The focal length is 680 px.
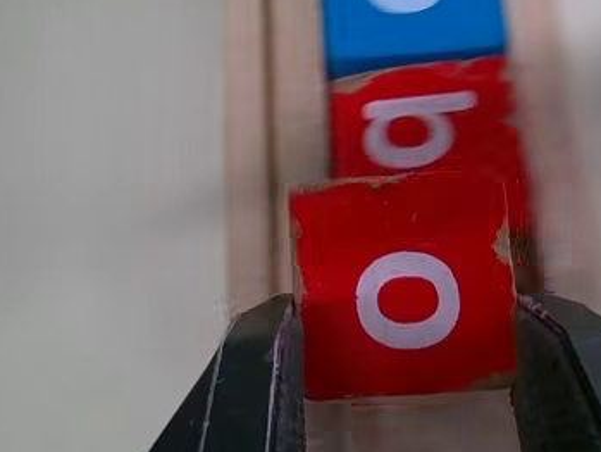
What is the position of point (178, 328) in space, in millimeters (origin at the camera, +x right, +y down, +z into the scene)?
(-21, 18, 120)

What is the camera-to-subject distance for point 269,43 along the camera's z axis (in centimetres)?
13.3

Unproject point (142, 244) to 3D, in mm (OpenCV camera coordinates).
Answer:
(-29, 3, 126)

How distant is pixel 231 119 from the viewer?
131 millimetres

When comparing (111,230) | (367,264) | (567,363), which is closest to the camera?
(567,363)

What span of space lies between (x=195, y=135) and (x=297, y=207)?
3.9cm

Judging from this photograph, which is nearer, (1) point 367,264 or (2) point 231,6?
(1) point 367,264

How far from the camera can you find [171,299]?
0.122 metres

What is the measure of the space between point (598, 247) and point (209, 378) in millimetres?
72

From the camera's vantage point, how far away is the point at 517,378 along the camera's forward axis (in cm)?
9.1

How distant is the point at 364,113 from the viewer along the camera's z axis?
0.370 feet

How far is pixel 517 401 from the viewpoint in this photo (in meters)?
0.093

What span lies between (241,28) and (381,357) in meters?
0.075

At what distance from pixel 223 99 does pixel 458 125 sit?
0.047 meters

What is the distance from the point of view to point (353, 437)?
109mm

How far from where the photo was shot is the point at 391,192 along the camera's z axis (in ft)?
0.324

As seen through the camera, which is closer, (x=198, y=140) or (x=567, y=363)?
(x=567, y=363)

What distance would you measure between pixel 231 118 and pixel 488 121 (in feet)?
0.159

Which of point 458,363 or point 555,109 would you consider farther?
point 555,109

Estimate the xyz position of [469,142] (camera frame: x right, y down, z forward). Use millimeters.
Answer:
(27, -13, 109)

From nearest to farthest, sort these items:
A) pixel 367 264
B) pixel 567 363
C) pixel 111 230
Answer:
pixel 567 363 < pixel 367 264 < pixel 111 230

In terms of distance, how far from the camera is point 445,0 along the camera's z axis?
12.3 centimetres
